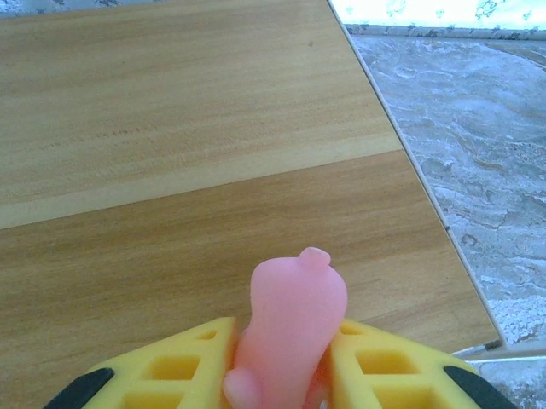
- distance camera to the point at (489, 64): 40 centimeters
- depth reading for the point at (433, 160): 34 centimeters
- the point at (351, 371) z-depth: 6 centimeters
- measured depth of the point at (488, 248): 30 centimeters
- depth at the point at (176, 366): 7 centimeters
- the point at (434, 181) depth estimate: 33 centimeters
